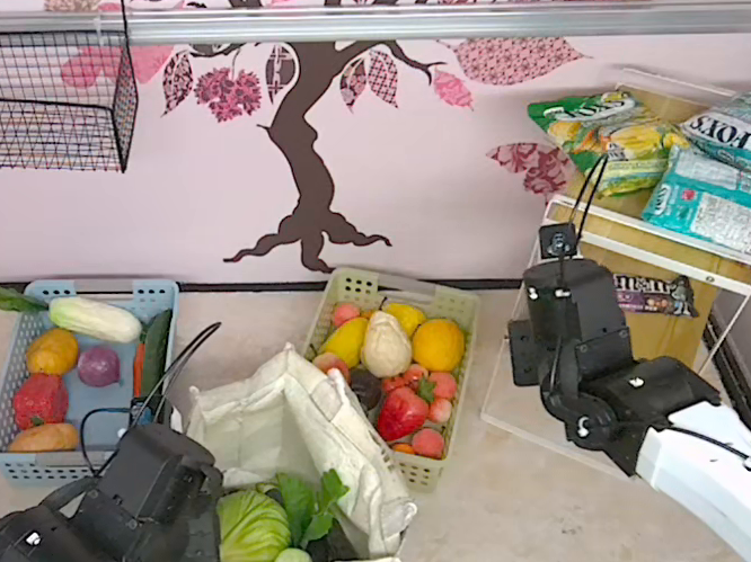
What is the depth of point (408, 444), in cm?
102.2
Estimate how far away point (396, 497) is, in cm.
77.4
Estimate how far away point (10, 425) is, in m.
1.030
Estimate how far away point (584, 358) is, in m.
0.619
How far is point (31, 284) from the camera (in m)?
1.124
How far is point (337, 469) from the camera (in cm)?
83.1
